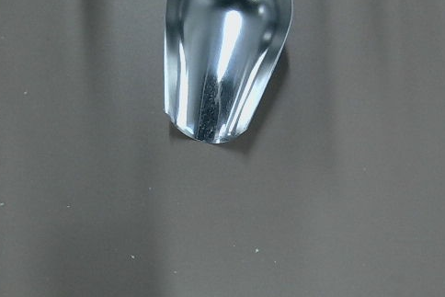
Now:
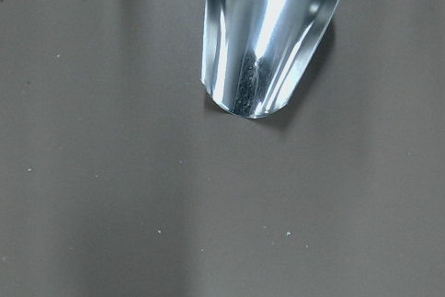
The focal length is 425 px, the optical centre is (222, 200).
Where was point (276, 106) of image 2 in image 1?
[237, 130]
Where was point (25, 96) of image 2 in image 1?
out of view
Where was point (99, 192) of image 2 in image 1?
[72, 222]
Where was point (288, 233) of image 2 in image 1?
[256, 250]
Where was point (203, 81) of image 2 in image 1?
[167, 111]
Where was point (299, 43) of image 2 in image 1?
[255, 70]
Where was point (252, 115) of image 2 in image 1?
[215, 140]
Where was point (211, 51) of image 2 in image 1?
[172, 82]
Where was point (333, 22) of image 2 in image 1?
[285, 50]
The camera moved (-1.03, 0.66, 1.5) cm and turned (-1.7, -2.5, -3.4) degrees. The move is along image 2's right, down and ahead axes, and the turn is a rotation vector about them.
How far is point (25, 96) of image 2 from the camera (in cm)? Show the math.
Same point in image 1: out of view, so can't triangulate
Estimated depth ≈ 35.0 cm
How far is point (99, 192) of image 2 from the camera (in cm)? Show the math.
Same point in image 1: (72, 222)
Lens distortion: small
With the camera's turn undone = (72, 222) rotated by (1.7, 2.5, 3.4) degrees = (92, 201)
Shift in y = 201 − 192 = 9 px, too small to triangulate
Estimated depth ≈ 34.6 cm
